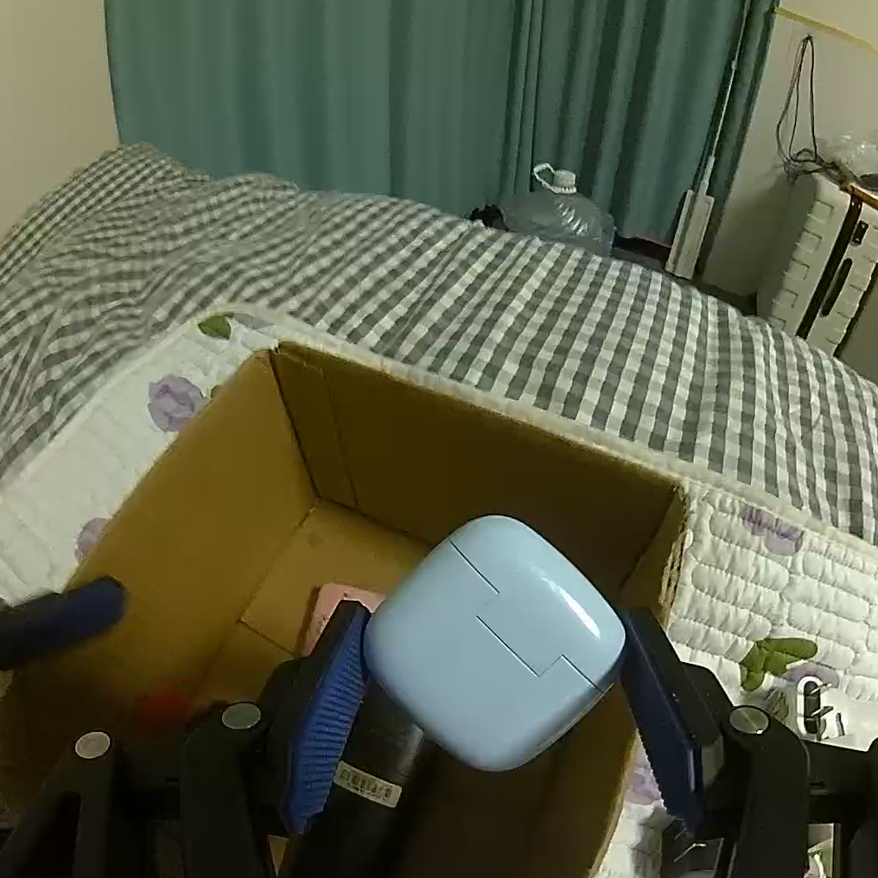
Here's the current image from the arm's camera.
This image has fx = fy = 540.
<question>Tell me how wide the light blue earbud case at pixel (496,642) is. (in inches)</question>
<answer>1.8 in</answer>
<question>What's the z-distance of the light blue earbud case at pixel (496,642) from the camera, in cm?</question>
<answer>10.0 cm</answer>
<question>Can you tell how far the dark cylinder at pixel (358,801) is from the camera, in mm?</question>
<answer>184 mm</answer>
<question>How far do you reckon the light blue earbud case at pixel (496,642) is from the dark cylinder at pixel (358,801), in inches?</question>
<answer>5.6 in</answer>
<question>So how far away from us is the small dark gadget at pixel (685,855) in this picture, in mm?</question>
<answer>179 mm</answer>
